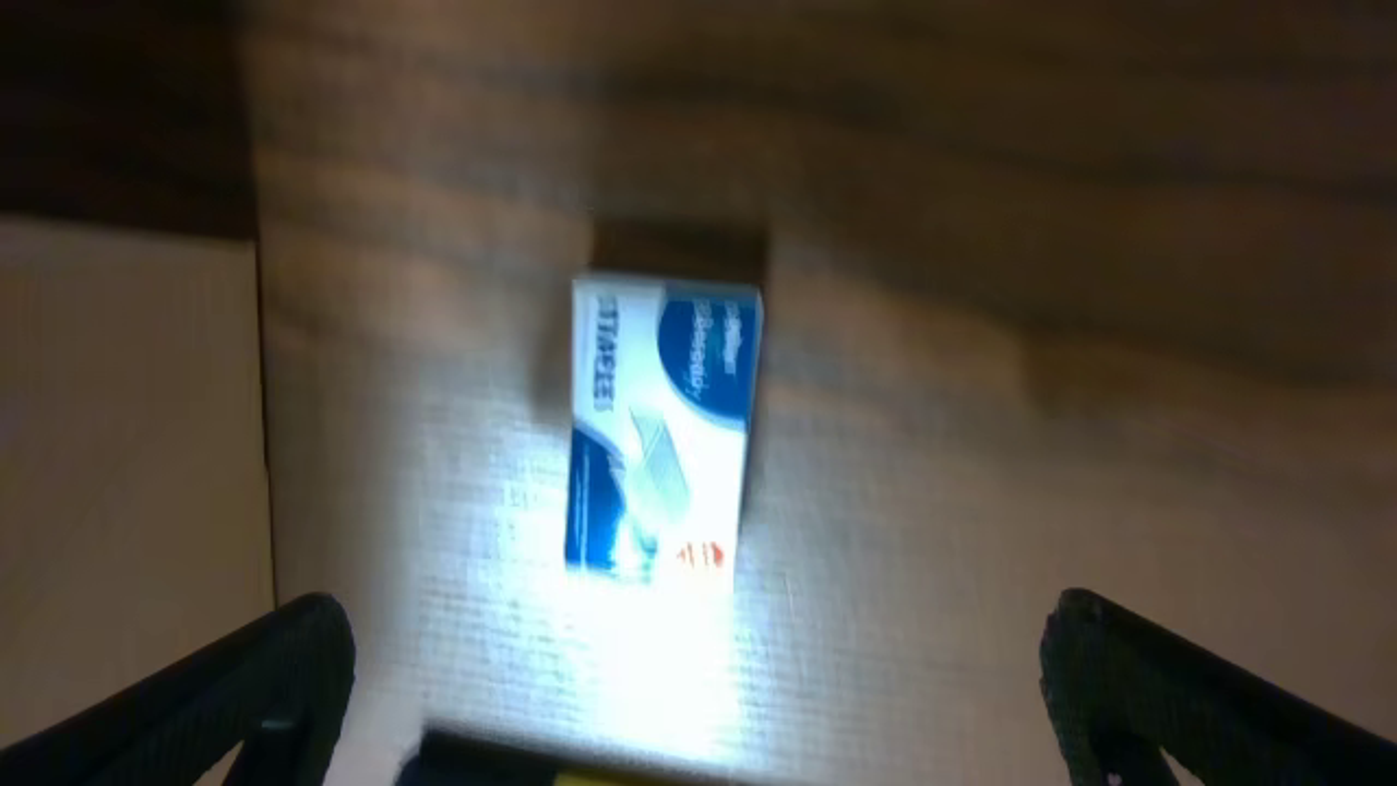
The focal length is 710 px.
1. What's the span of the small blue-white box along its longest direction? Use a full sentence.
The span of the small blue-white box along its longest direction is 5.3 centimetres.
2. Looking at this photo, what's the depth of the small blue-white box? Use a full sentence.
Looking through the camera, the small blue-white box is about 11.4 centimetres away.
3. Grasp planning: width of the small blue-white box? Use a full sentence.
The true width of the small blue-white box is 2.9 centimetres.
